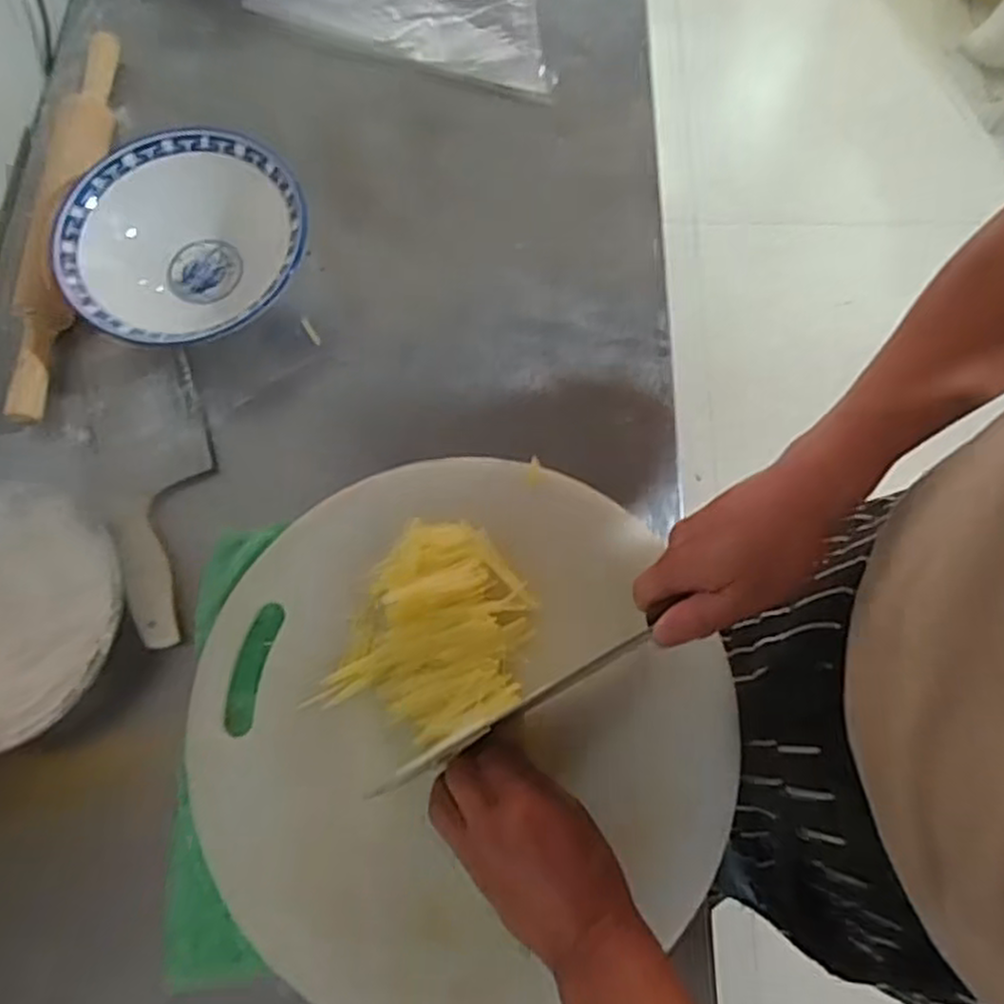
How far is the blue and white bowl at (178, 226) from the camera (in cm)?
62.2
